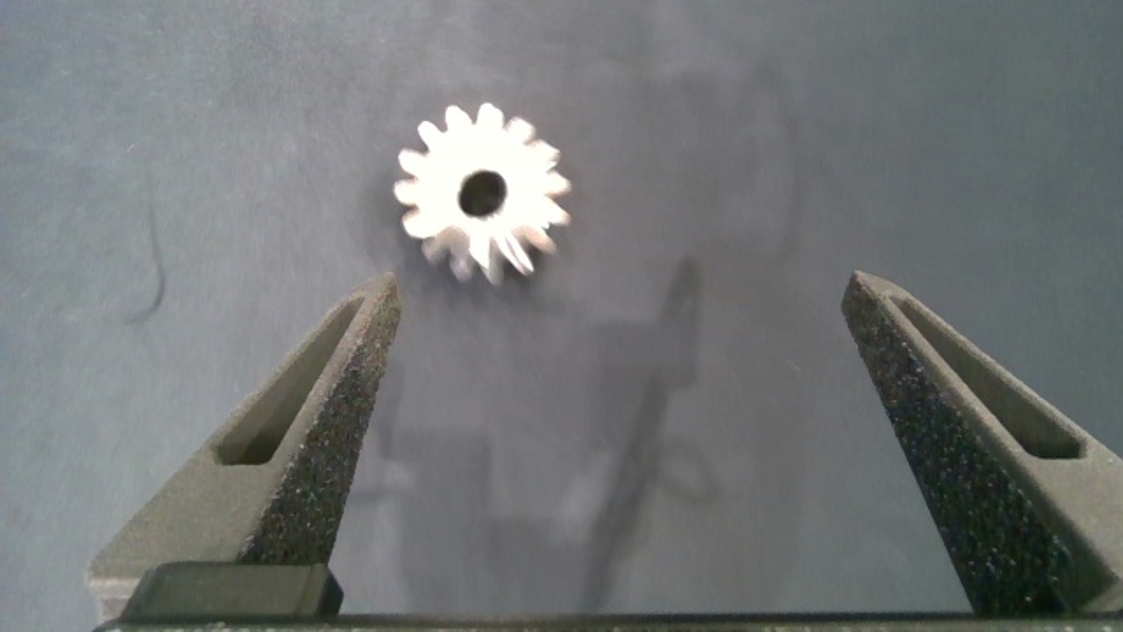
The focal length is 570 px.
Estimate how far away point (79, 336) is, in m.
0.18
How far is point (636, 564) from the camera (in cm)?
24.2
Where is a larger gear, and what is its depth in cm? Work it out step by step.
Pixel: (479, 190)
Edge pixels: (417, 130), (535, 248)
Size in the image = √((535 − 417)² + (248 − 130)²) = 167 px
Real size ≈ 4.8 cm
Distance from the camera = focal length × real size / size in the image = 570 × 4.8 / 167 = 16.4 cm
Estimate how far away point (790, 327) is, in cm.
23.1
